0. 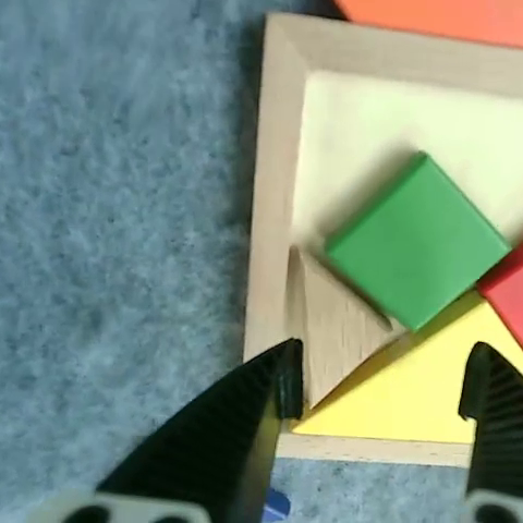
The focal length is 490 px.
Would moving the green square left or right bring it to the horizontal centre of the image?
Left
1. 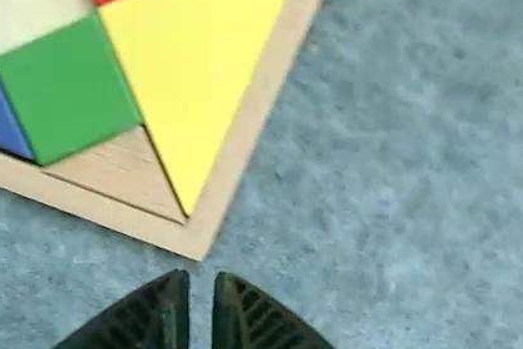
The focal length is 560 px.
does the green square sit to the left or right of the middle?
Left
